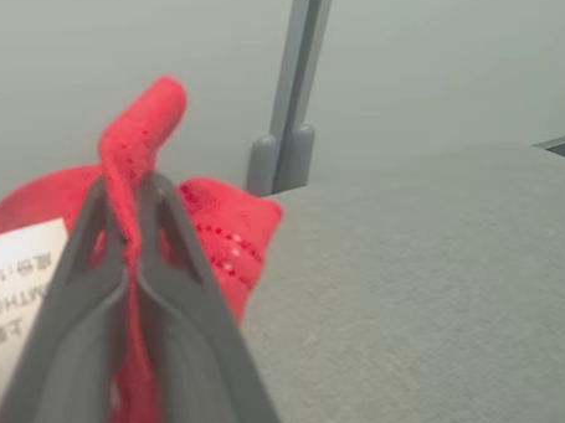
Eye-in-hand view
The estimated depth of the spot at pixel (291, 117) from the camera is 889 mm.
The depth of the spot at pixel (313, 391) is 380 mm.
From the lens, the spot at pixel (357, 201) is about 583 mm away.
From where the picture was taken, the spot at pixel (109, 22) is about 629 mm away.
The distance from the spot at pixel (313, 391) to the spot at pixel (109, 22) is 444 mm.
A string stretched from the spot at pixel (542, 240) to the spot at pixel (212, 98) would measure 398 mm.
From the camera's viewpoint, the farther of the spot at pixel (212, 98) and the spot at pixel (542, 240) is the spot at pixel (212, 98).
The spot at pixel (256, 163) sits 895 mm from the camera.
